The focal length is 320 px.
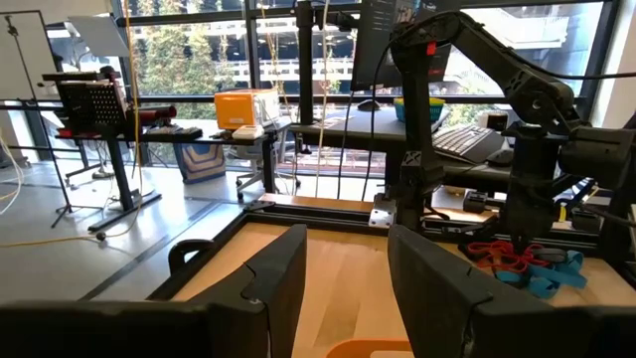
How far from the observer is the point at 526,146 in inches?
18.44

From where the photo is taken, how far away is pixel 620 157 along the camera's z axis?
0.40 m

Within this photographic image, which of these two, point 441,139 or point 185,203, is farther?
point 185,203

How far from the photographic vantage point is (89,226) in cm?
257.7

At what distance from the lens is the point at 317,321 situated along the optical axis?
1.475 feet

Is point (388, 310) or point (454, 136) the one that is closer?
point (388, 310)

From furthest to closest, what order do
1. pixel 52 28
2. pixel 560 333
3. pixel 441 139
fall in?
1. pixel 52 28
2. pixel 441 139
3. pixel 560 333

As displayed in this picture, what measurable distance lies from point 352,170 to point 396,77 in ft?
5.98

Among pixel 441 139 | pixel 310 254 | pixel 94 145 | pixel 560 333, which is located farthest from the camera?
pixel 94 145

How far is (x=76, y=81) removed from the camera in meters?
2.07

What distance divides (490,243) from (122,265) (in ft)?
7.27

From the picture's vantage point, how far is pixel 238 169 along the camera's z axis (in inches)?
143.19

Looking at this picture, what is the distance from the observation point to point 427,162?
24.27 inches

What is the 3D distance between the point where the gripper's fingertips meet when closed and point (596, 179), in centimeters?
47.6

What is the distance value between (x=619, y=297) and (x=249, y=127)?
77.78 inches

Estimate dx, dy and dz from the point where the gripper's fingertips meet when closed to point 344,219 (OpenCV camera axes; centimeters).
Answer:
(4.3, 6.4, 61.9)

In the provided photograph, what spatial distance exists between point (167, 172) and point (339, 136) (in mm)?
3297

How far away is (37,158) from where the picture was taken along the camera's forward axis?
3766 mm

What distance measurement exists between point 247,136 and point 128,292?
1129mm

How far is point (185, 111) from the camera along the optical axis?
11.657 ft

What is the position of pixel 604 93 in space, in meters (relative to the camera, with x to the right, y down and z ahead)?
(2.462, -0.766, 2.763)

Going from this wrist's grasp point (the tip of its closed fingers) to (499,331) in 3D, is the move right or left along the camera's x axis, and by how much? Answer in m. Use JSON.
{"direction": "right", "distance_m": 0.018}

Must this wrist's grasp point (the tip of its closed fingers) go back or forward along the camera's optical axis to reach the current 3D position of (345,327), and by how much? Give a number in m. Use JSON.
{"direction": "forward", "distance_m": 0.330}

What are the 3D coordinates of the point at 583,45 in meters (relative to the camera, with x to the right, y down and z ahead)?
(2.371, -1.235, 2.872)

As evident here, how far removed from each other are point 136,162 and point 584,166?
3.54m

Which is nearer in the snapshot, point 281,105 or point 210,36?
point 281,105

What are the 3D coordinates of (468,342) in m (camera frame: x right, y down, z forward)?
(0.027, 0.030, 0.059)
